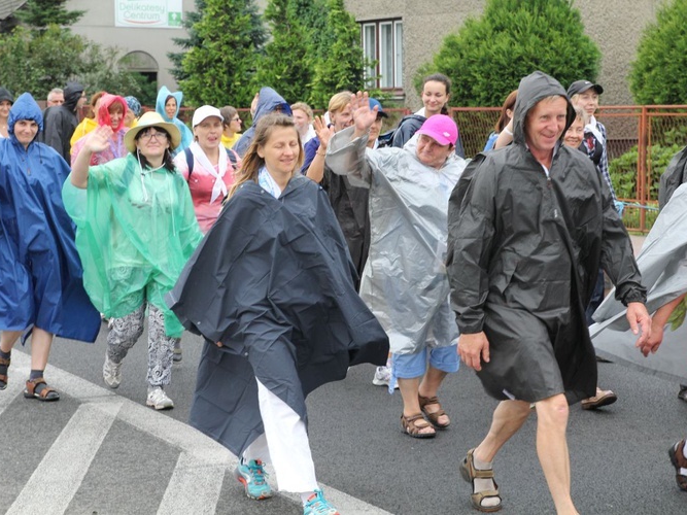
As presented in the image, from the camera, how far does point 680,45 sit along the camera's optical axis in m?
14.4

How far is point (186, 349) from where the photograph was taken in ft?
28.7

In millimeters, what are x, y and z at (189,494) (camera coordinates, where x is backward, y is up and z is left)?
(-5192, -1108, 721)

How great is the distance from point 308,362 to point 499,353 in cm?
92

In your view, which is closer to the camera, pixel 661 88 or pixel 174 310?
pixel 174 310

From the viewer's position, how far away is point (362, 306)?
4976 mm

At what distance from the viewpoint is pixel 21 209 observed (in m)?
7.21

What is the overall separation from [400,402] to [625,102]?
1277 centimetres

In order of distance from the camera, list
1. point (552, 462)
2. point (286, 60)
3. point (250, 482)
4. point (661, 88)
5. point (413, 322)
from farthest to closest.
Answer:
point (286, 60)
point (661, 88)
point (413, 322)
point (250, 482)
point (552, 462)

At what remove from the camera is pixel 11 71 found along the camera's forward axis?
98.9 ft

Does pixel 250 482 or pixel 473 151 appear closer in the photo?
pixel 250 482

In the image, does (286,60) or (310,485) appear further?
(286,60)

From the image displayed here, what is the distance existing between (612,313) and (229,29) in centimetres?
2264

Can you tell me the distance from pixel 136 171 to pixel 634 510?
365 cm

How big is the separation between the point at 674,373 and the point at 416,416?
1462 millimetres

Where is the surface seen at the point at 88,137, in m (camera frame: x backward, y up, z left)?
(-6.30, 0.68, 1.44)

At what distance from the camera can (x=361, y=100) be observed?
5788 millimetres

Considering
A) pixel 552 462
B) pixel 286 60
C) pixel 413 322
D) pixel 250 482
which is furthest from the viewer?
pixel 286 60

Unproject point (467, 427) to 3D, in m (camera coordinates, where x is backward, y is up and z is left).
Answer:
(-6.43, -0.99, -0.72)

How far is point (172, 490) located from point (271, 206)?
58.0 inches

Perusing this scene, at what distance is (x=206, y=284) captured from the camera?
492cm

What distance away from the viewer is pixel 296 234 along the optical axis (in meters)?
4.83

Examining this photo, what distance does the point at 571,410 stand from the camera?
6793 millimetres
